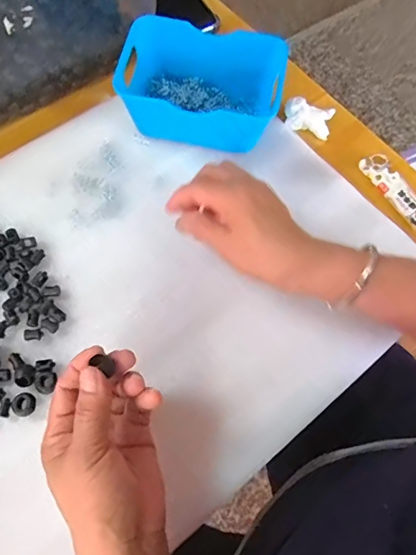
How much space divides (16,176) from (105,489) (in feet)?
1.011

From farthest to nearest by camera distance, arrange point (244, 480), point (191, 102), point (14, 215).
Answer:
point (191, 102), point (14, 215), point (244, 480)

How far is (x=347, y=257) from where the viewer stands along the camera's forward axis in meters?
0.349

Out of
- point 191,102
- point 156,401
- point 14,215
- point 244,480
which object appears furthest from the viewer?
point 191,102

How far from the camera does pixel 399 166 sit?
1.520ft

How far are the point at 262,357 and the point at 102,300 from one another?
0.492ft

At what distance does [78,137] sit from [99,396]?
287 mm

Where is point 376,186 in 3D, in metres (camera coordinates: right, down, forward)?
(0.173, -0.094, 0.457)

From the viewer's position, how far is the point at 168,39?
44.6cm

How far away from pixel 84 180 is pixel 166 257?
118 mm

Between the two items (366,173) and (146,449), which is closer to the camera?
(146,449)

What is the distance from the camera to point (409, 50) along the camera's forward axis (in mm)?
1274

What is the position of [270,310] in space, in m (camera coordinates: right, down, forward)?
(0.055, 0.029, 0.391)

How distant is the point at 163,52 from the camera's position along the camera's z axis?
45.7 cm

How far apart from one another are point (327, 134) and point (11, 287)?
13.86 inches

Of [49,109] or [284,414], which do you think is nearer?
[284,414]

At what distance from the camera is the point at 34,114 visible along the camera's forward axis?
0.496 meters

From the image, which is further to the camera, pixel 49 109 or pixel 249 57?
pixel 49 109

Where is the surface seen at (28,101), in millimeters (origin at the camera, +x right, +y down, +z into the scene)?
(-185, -182, 460)

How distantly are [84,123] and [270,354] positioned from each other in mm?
301

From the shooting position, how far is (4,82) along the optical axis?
43.6 cm

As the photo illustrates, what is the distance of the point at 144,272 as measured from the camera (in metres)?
0.403

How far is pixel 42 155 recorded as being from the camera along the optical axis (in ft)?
1.457
